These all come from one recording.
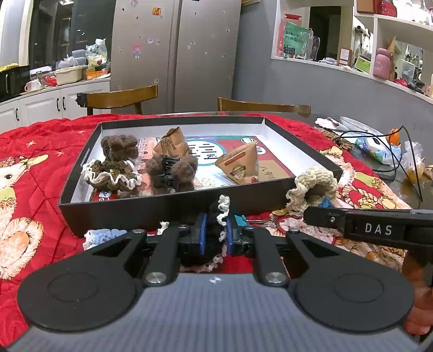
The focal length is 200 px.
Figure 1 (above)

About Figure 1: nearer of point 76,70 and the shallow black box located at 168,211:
shallow black box located at 168,211
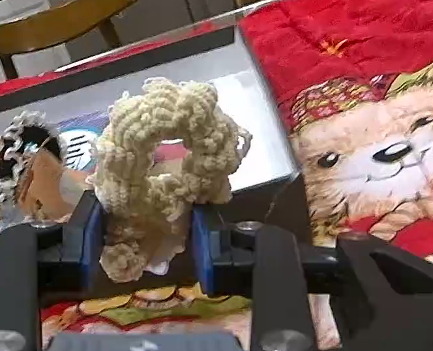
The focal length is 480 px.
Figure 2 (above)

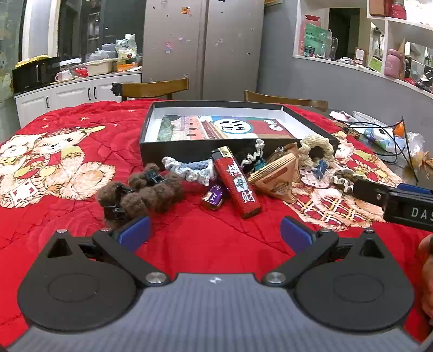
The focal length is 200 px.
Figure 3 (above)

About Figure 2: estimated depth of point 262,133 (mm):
284
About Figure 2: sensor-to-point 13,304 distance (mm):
68
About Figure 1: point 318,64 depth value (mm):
889
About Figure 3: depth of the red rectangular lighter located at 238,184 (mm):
214
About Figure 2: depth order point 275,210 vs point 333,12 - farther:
point 333,12
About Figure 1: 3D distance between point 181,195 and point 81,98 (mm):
1068
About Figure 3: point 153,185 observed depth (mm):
201
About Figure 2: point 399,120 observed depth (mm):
266
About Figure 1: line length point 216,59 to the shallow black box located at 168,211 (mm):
1477
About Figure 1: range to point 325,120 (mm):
666
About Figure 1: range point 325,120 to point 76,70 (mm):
1864
